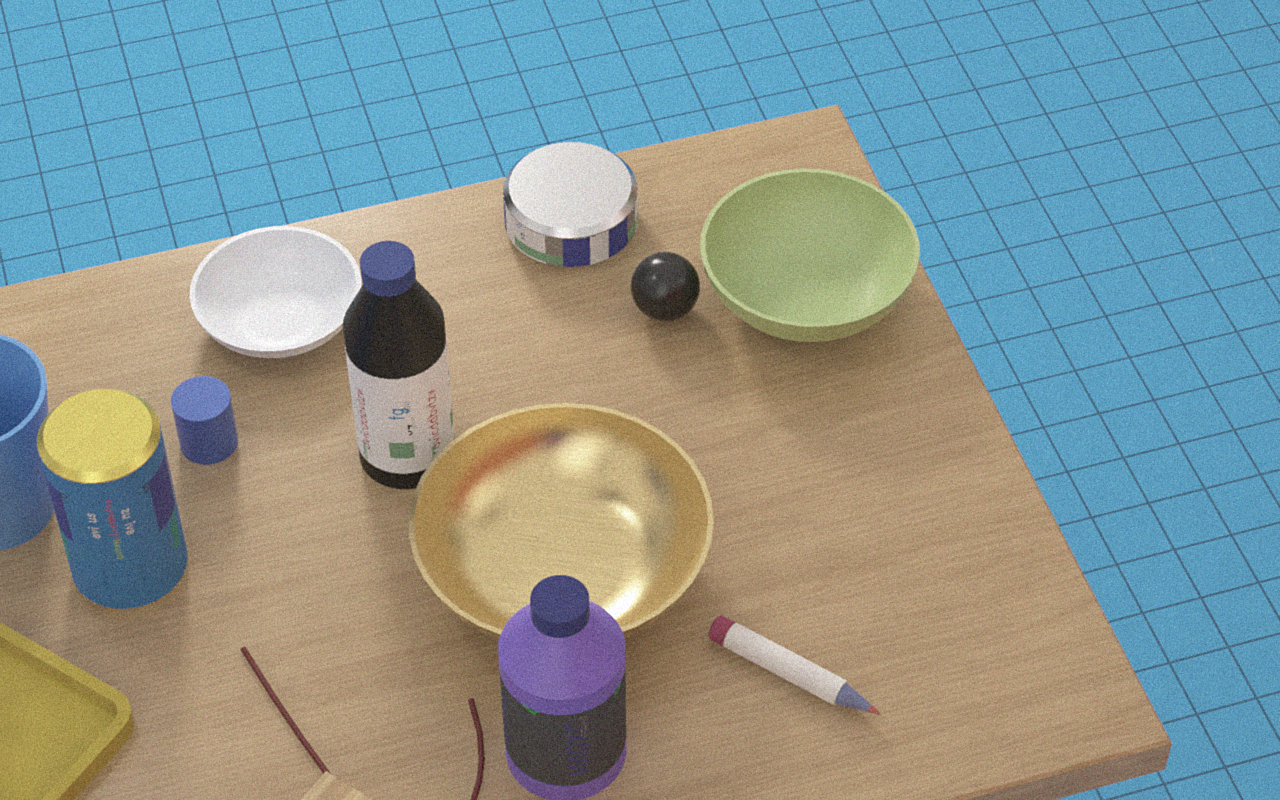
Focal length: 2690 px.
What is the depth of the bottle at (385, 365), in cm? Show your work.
Real size ≈ 5.5 cm
Edge pixels: (348, 369), (447, 360)
Apparent size = √((447 − 348)² + (369 − 360)²) = 99 px
Depth = focal length × real size ÷ apparent size = 2690 × 5.5 ÷ 99 = 149.4 cm
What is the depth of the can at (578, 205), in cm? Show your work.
Real size ≈ 8.4 cm
Edge pixels: (503, 205), (637, 205)
Apparent size = 637 − 503 = 134 px
Depth = focal length × real size ÷ apparent size = 2690 × 8.4 ÷ 134 = 168.6 cm
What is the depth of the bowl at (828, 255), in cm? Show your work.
Real size ≈ 13.3 cm
Edge pixels: (702, 255), (919, 255)
Apparent size = 919 − 702 = 217 px
Depth = focal length × real size ÷ apparent size = 2690 × 13.3 ÷ 217 = 164.9 cm
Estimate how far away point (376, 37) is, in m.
2.739
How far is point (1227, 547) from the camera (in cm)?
231.0
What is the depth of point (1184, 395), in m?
2.422
